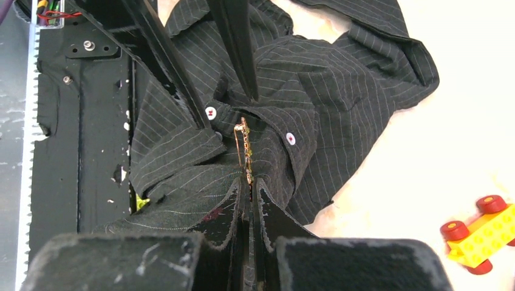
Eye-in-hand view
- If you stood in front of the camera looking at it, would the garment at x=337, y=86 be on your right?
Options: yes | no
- no
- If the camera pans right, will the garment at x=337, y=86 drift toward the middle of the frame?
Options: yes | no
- yes
